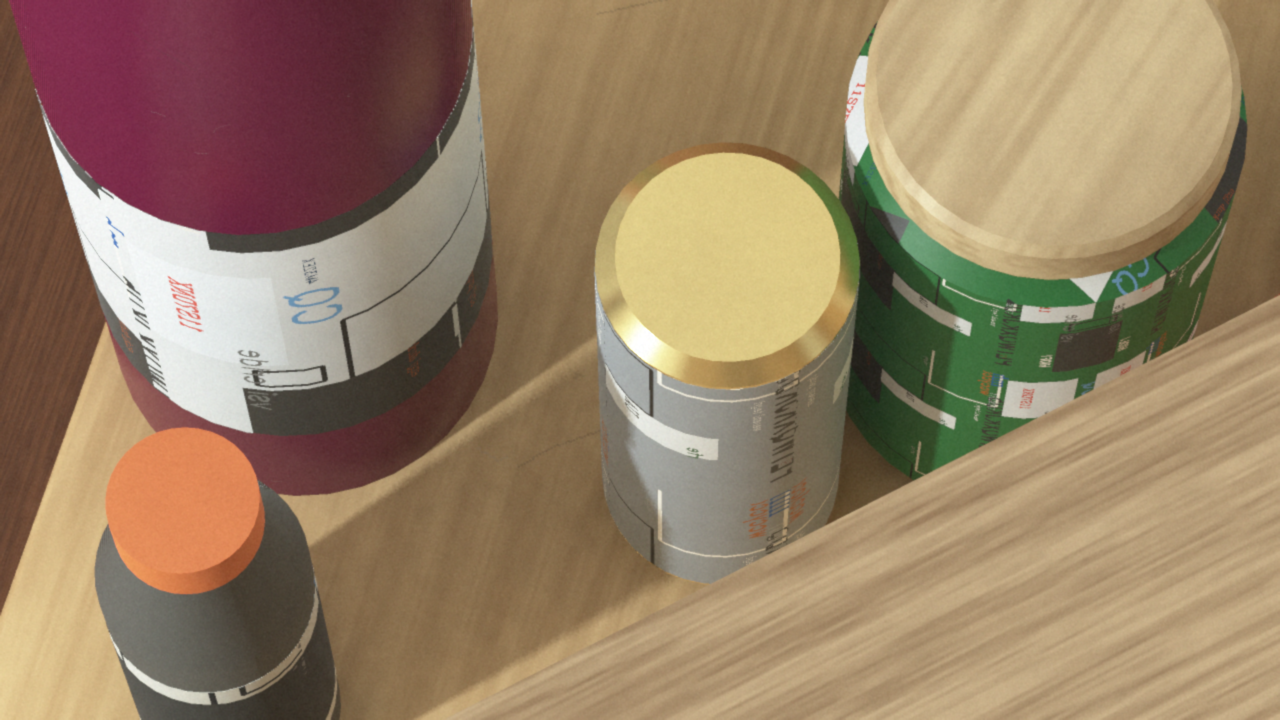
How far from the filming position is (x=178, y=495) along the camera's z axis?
923 millimetres

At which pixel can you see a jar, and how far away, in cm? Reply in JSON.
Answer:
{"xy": [1029, 206], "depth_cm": 93.5}

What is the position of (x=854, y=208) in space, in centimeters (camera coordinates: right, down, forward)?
(4.4, -3.1, 97.3)

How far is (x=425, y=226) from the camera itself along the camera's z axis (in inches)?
37.88

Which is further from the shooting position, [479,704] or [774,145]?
[774,145]

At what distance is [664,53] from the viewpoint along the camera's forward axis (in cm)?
110.9

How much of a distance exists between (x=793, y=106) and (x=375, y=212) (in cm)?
19.3

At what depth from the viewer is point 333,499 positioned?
1070 mm

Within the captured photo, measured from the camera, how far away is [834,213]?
0.951 meters

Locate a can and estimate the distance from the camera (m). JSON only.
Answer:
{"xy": [723, 356], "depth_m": 0.939}

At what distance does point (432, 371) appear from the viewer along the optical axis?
3.392ft

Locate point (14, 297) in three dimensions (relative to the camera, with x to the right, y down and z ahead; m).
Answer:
(-0.250, -0.025, 1.894)

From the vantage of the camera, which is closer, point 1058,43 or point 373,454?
point 1058,43

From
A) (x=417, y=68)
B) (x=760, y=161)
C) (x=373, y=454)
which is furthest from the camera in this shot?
(x=373, y=454)

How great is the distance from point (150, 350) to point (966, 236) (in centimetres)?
18.7

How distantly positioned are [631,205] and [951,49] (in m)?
0.071

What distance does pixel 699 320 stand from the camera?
3.089 ft

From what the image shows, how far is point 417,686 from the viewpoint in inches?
41.52

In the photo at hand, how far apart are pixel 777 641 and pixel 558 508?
35.5cm
